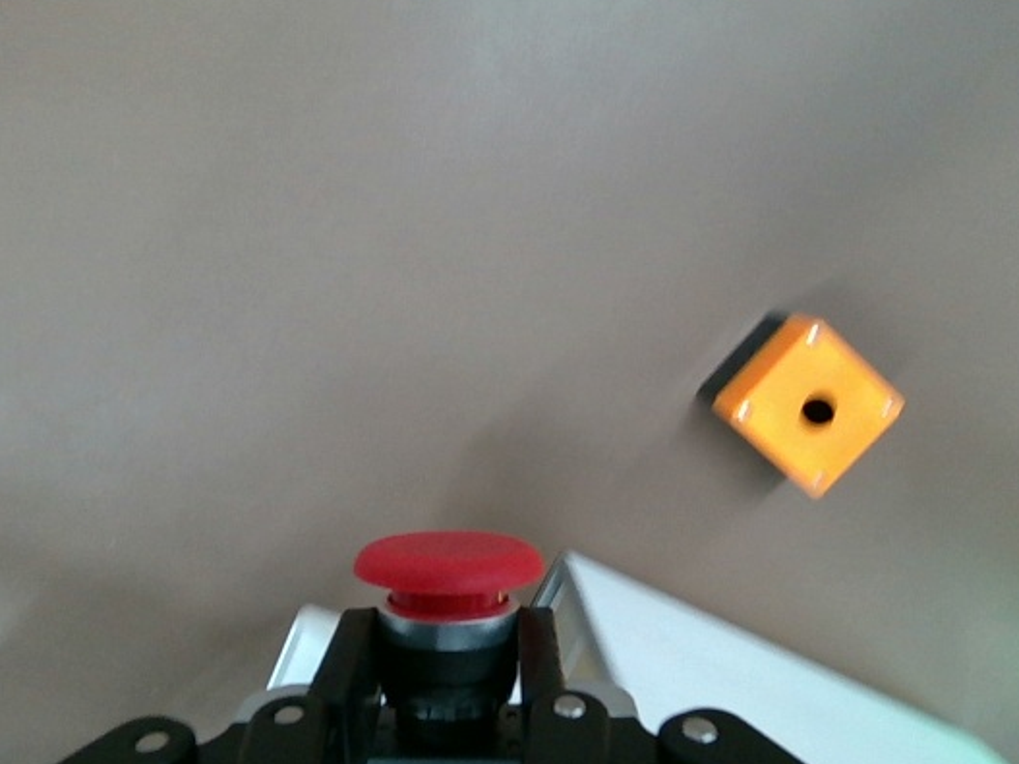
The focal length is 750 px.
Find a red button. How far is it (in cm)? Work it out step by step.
Pixel: (437, 575)
Edges: (360, 577), (538, 577)
Apparent size = 538 - 360 = 178 px
True size ≈ 3.6 cm
Distance = focal length × true size / apparent size = 750 × 3.6 / 178 = 15.2 cm
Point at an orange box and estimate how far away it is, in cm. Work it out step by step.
Pixel: (803, 397)
Edges: (745, 343), (861, 454)
Apparent size = √((861 - 745)² + (454 - 343)²) = 161 px
True size ≈ 9.9 cm
Distance = focal length × true size / apparent size = 750 × 9.9 / 161 = 46.1 cm
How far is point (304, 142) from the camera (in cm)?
44.9
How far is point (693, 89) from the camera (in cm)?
45.5
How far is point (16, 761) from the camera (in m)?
0.526
